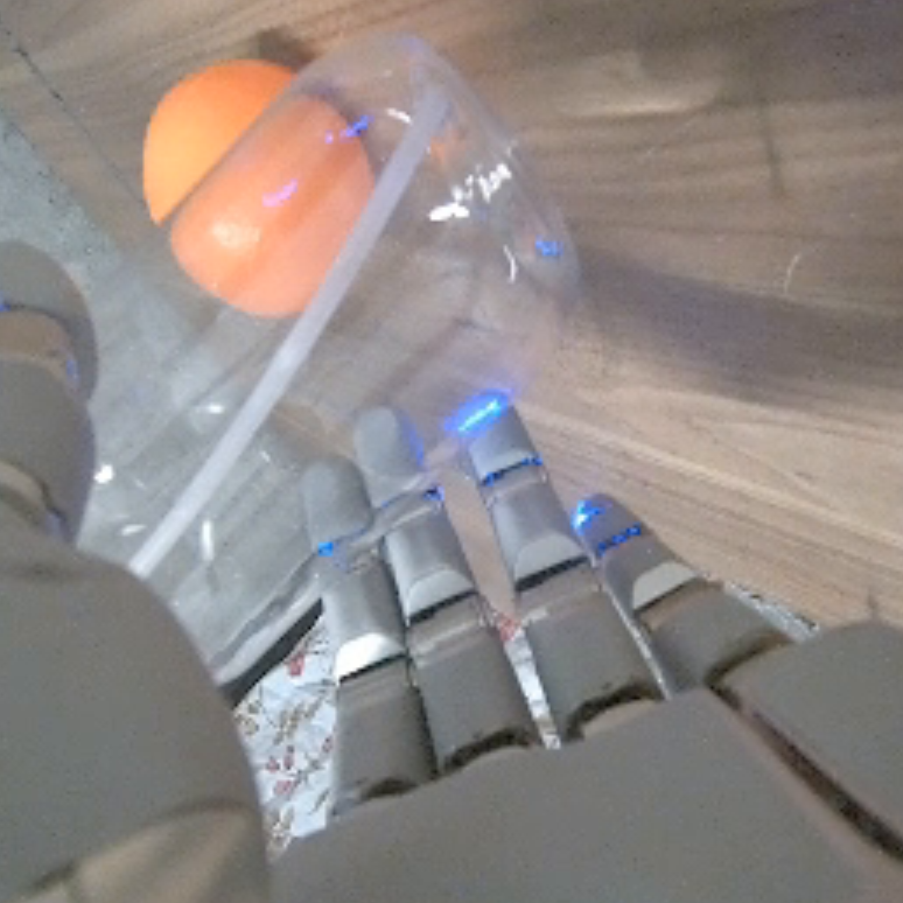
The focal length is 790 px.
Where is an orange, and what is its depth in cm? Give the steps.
Location: (201, 113)
Edges: (140, 184), (254, 61)
Size in pixels = √((254 - 140)² + (184 - 61)²) = 168 px
True size ≈ 5.1 cm
Distance from the camera = focal length × true size / size in pixels = 790 × 5.1 / 168 = 24.0 cm
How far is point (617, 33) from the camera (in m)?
0.165
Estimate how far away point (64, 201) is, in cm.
74.3
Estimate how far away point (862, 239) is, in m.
0.160
